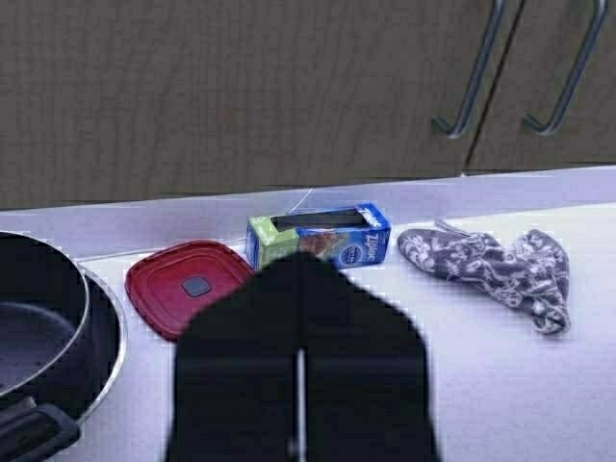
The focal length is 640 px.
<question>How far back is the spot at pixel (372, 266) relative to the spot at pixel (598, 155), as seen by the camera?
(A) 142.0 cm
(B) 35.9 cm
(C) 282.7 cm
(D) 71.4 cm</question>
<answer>(B) 35.9 cm</answer>
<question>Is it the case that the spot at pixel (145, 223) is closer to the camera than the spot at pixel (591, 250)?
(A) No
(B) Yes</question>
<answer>(B) Yes</answer>
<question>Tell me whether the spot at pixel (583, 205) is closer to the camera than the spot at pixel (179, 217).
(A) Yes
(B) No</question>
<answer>(B) No</answer>
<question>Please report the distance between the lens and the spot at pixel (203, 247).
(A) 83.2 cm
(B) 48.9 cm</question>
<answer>(A) 83.2 cm</answer>
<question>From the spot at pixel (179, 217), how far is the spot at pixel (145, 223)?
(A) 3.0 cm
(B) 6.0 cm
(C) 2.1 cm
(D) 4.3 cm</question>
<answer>(D) 4.3 cm</answer>
